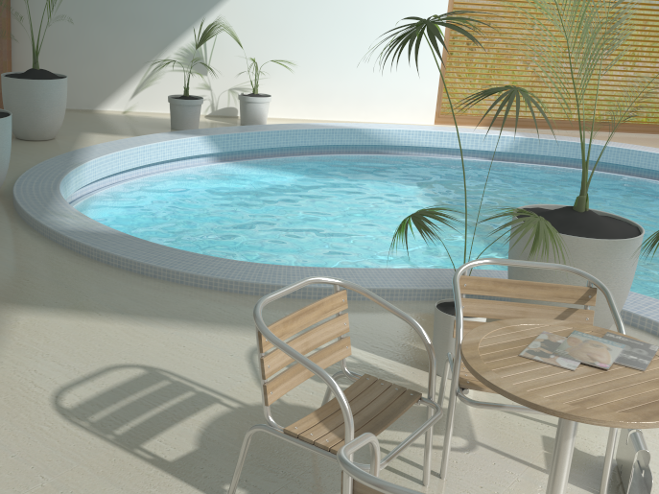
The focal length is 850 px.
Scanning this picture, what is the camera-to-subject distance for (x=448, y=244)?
7.13 metres

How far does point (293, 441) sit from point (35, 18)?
8.66 m

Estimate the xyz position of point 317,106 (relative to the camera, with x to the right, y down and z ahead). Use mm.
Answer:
(-162, -1809, 10944)

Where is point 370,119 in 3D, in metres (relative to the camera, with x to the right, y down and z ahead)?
(0.54, -1.67, 11.13)

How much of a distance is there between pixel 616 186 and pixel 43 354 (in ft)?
24.7

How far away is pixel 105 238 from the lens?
5.43m

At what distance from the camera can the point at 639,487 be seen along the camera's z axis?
11.0 feet

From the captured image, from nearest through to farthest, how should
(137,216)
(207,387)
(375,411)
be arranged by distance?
(375,411)
(207,387)
(137,216)

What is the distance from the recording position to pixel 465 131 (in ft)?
34.8

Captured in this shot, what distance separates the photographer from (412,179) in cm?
933

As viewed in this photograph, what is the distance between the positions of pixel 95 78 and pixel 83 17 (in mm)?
739

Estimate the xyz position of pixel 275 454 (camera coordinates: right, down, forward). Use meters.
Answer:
(-0.21, 0.81, 3.33)

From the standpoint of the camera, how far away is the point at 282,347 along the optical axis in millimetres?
2678

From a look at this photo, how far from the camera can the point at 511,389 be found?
7.97 ft

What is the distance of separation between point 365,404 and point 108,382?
1322mm

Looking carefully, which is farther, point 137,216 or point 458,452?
point 137,216

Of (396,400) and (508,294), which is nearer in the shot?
(396,400)

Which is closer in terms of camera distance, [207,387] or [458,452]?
[458,452]

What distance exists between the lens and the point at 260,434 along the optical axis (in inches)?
136

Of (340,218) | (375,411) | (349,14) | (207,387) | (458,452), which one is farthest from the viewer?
(349,14)

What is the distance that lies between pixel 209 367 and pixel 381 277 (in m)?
1.52

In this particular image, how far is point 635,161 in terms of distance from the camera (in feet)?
33.9

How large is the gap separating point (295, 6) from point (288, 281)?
6392mm
